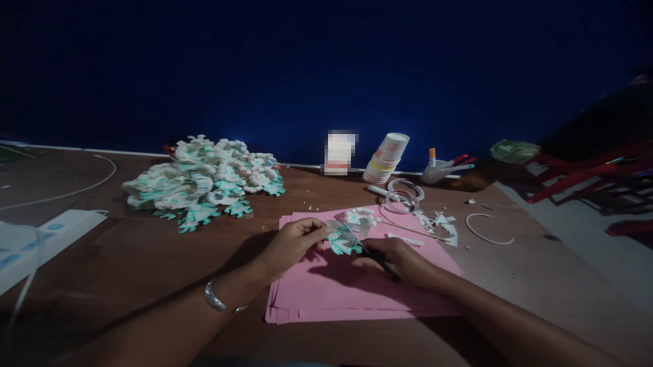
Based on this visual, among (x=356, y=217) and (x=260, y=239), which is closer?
(x=260, y=239)

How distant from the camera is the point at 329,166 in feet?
1.616

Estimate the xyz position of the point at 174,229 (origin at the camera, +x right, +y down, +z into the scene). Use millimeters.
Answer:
(-294, 117, 328)

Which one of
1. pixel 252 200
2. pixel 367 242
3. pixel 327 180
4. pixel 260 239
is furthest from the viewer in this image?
pixel 327 180

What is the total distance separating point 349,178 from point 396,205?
160 millimetres

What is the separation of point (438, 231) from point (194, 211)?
0.527 m

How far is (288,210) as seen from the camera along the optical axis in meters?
0.381

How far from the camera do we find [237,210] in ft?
1.198

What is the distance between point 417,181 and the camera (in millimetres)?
520

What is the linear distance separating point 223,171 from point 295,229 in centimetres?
24.0

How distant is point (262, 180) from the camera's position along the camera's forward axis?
0.416m

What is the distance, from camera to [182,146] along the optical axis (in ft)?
1.086

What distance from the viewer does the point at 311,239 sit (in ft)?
0.775

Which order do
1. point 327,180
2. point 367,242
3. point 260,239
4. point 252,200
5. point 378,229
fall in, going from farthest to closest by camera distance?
point 327,180 → point 252,200 → point 378,229 → point 260,239 → point 367,242

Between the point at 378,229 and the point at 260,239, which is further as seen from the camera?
the point at 378,229

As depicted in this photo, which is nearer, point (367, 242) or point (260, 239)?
point (367, 242)

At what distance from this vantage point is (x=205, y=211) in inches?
13.56

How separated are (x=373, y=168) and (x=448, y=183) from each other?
0.848 ft

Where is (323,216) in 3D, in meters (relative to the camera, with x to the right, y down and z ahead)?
(0.007, 0.096, 0.371)

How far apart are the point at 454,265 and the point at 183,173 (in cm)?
57.7

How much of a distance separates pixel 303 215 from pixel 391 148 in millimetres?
289

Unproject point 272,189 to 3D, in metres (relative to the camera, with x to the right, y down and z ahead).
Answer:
(-0.124, 0.015, 0.420)

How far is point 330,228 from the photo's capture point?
271mm
